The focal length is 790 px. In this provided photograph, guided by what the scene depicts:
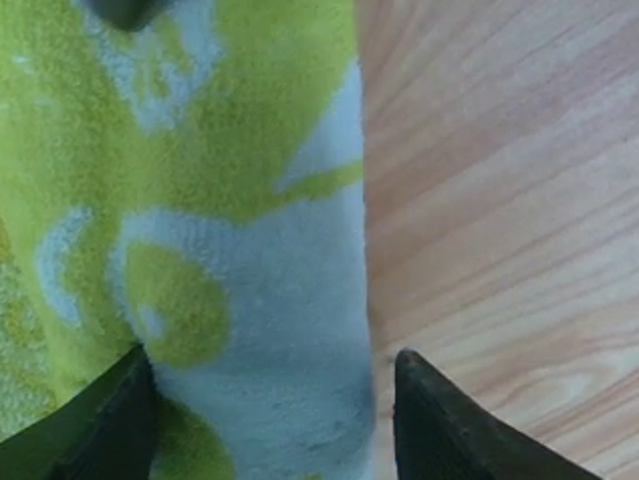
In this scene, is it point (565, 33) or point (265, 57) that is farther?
point (565, 33)

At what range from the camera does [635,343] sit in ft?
0.518

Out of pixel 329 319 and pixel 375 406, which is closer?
pixel 329 319

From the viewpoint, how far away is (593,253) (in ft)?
0.502

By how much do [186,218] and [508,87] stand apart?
2.50 inches

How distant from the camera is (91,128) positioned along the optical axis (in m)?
0.126

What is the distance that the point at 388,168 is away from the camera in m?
0.149

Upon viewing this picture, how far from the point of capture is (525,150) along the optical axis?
148mm

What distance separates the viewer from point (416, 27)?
143 millimetres

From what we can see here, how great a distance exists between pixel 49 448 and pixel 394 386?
0.073 meters

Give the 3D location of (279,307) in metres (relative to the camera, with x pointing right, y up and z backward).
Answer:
(-0.007, -0.011, -0.131)

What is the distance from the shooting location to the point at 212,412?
14.0cm

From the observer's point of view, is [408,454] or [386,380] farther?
[386,380]

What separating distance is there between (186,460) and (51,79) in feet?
0.240

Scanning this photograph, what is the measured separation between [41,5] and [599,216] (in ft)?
0.346

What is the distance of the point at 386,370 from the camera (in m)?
0.160

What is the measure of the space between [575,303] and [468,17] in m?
0.059

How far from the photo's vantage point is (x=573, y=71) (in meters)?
0.144

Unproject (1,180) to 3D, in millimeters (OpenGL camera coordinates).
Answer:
(-55, 10, -133)

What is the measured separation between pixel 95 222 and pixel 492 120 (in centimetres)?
7.4

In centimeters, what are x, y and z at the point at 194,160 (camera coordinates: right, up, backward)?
(-2.0, 1.2, -12.3)
